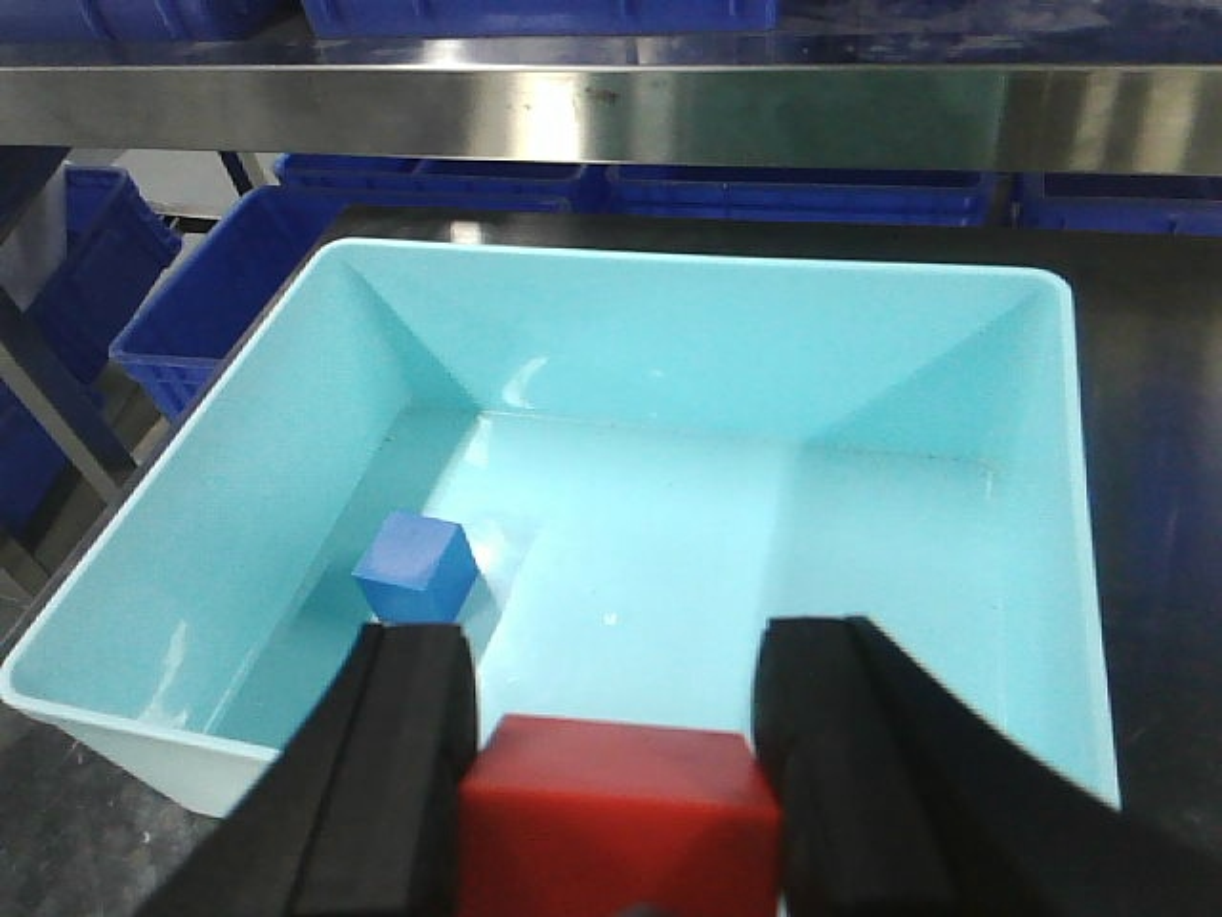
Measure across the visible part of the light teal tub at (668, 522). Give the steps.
Actual size ≈ 32.5 cm
Edges: (103, 532), (1088, 515)
Apparent size = sqrt((1088 - 103)^2 + (532 - 515)^2) = 985 px
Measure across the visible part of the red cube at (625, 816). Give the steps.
Actual size ≈ 3.1 cm
Edges: (461, 816), (778, 816)
Apparent size = 778 - 461 = 317 px
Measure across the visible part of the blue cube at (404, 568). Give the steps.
Actual size ≈ 5.3 cm
Edges: (354, 568), (478, 568)
Apparent size = 478 - 354 = 124 px
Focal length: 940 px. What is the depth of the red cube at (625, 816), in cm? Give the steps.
Depth = focal length * actual size / apparent size = 940 * 3.1 / 317 = 9.2 cm
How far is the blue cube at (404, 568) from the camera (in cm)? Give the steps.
Depth = focal length * actual size / apparent size = 940 * 5.3 / 124 = 40.2 cm
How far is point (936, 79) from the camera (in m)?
0.477
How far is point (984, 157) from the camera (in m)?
0.500
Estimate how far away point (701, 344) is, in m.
0.420
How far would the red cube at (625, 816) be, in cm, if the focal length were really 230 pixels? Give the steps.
Depth = focal length * actual size / apparent size = 230 * 3.1 / 317 = 2.2 cm
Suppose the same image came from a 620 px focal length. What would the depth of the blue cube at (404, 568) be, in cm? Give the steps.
Depth = focal length * actual size / apparent size = 620 * 5.3 / 124 = 26.5 cm
